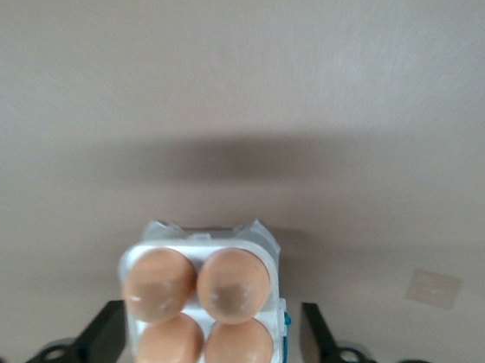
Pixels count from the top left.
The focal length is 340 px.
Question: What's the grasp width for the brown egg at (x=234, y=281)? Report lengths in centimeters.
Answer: 4.1cm

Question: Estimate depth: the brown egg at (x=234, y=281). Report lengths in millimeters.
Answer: 184mm

